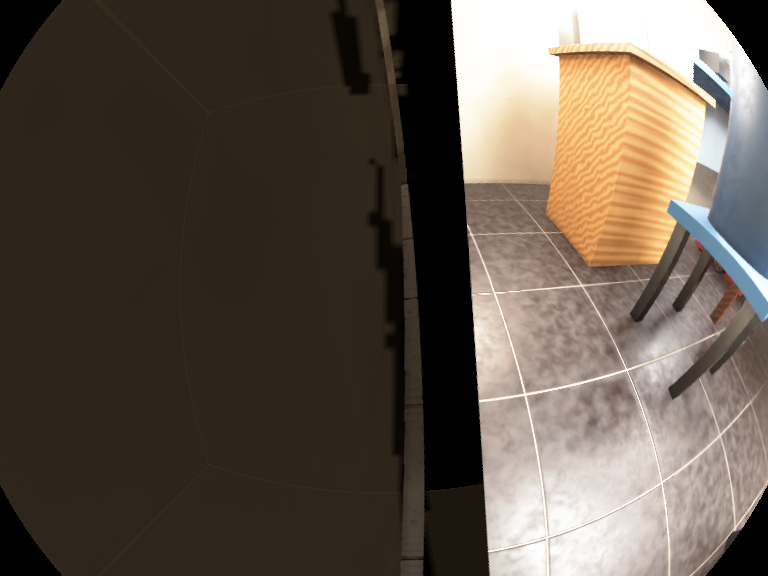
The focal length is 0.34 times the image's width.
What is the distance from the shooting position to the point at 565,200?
1.083m

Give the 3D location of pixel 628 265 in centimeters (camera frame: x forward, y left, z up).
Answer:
(91.6, -125.8, 11.6)

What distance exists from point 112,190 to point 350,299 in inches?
6.33

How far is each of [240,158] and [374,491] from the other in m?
0.271

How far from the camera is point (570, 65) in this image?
65.8cm

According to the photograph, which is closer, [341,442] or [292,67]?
[292,67]

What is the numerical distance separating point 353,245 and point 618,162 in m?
1.106

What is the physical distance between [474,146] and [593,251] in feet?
3.620

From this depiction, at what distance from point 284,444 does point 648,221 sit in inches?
58.54

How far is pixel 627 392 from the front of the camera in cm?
52.1

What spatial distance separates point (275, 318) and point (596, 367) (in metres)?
0.938

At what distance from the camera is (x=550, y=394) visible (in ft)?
1.982

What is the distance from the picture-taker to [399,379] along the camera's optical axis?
544mm

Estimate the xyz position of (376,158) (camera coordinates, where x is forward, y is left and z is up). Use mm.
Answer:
(392, 12, 213)

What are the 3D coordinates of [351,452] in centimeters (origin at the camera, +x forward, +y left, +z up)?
(14.6, 2.1, -10.7)

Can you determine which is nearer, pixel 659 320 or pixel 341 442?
pixel 341 442

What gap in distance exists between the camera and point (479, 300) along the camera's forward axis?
0.917 metres

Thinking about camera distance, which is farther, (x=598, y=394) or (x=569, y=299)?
(x=569, y=299)

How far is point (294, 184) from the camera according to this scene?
9.8 centimetres

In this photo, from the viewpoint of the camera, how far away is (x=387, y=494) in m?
0.267

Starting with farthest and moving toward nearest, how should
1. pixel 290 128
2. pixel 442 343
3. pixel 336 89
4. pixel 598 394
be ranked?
pixel 598 394
pixel 336 89
pixel 290 128
pixel 442 343

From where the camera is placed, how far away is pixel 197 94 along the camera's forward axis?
3.8 centimetres

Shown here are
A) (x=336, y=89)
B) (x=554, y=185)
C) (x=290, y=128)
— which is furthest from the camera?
(x=554, y=185)
